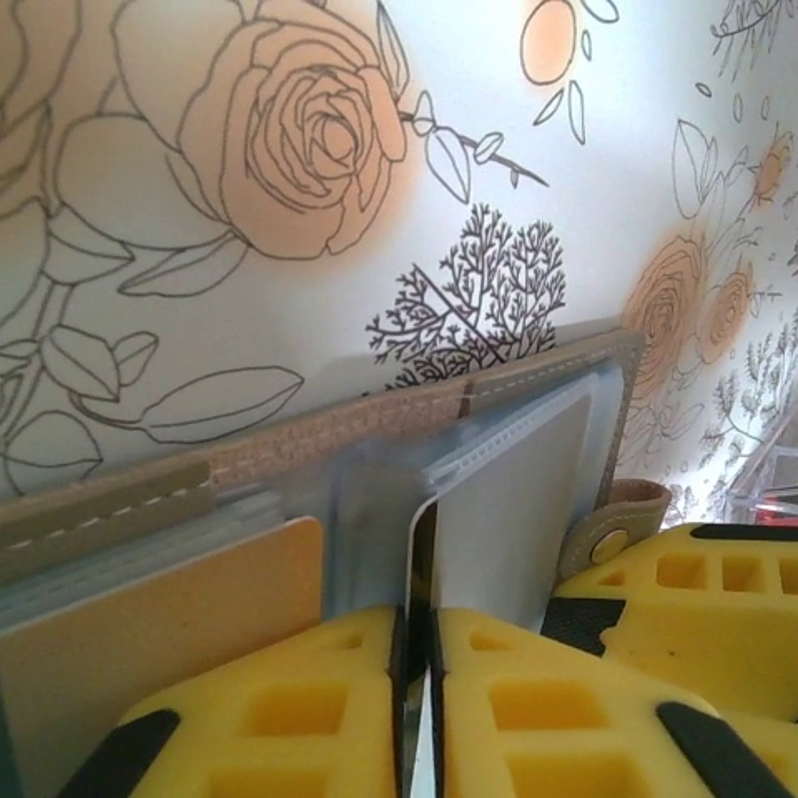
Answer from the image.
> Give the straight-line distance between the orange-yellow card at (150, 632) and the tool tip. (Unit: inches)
1.6
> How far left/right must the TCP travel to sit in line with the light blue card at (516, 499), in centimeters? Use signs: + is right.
1.7
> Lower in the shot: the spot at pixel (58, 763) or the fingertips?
the spot at pixel (58, 763)
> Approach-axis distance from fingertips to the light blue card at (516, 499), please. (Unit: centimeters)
2.1
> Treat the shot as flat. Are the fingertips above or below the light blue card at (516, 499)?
below
